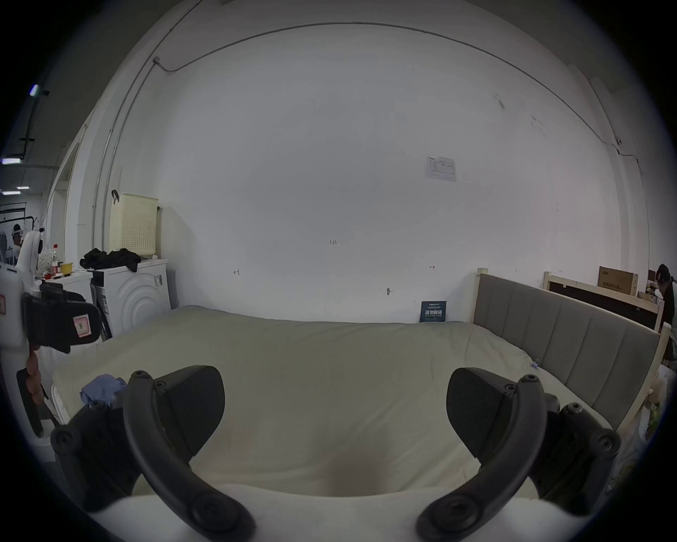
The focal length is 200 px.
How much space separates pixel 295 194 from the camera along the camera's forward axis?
3.731 feet

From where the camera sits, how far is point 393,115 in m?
1.025

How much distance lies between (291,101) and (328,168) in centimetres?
62.7

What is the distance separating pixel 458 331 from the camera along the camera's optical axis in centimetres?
93.5

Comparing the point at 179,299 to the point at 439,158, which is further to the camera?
the point at 179,299

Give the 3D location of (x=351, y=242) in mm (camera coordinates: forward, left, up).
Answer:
(1156, -74, 168)

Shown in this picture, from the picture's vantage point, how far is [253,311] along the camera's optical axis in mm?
1242

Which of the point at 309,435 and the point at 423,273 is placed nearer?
the point at 309,435

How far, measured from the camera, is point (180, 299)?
1.283 meters

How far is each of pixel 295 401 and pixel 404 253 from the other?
3.166 feet

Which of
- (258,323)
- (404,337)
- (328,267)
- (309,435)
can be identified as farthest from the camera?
(328,267)

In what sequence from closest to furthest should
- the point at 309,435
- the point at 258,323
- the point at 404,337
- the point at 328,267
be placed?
the point at 309,435 < the point at 404,337 < the point at 258,323 < the point at 328,267

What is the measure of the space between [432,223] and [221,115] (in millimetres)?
1753

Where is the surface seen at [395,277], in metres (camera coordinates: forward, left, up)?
(1.168, -0.341, -0.034)

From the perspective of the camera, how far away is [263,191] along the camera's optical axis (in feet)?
3.752

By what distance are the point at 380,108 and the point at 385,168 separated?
18.32 inches

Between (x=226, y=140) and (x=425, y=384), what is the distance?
1803mm

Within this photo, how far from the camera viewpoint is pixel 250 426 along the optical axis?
37.0 cm

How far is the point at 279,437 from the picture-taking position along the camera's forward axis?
35.3cm

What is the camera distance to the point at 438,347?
31.38 inches

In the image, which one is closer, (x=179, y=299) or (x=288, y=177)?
(x=288, y=177)

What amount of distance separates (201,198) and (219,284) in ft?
2.114

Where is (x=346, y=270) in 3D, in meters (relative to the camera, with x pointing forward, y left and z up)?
(1.177, -0.047, 0.008)
